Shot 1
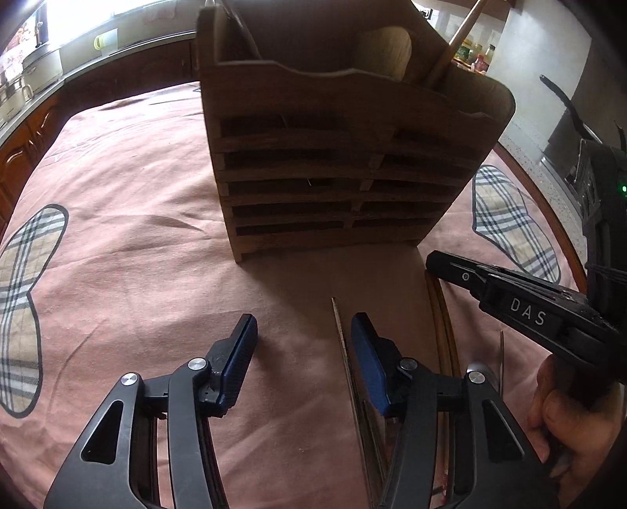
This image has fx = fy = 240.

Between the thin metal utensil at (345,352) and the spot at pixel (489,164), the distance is 375 mm.
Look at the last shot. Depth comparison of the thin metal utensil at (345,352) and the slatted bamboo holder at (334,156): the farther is the thin metal utensil.
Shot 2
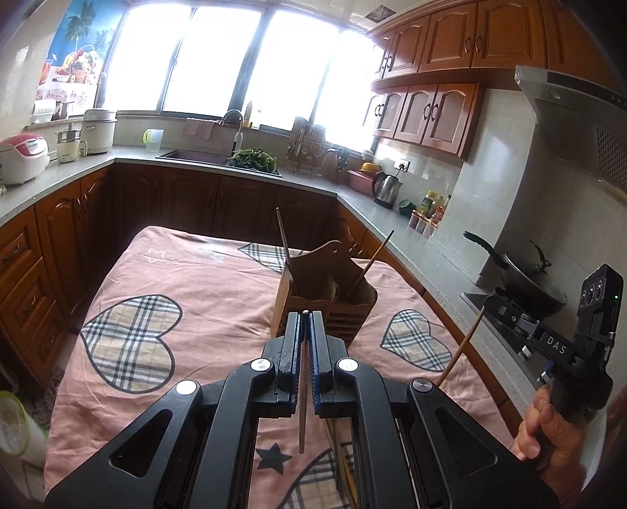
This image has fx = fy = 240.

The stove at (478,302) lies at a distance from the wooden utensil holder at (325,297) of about 594 mm.
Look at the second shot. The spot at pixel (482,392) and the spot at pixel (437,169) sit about 1364 mm from each other.
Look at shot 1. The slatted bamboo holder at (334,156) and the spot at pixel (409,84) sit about 44 mm from each other.
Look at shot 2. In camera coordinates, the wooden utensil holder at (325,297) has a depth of 373 mm.
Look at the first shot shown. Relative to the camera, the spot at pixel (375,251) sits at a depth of 164 mm.
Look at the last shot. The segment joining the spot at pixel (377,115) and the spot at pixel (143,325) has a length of 1872 mm.
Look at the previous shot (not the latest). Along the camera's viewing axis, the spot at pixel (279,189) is 105 mm out.
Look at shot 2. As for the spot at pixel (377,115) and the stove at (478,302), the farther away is the spot at pixel (377,115).
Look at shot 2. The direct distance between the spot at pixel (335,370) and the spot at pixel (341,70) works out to 2339 mm.
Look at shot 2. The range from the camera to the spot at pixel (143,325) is 324 mm.
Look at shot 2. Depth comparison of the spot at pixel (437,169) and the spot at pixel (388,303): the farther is the spot at pixel (437,169).
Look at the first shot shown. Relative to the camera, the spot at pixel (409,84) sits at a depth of 65 mm.
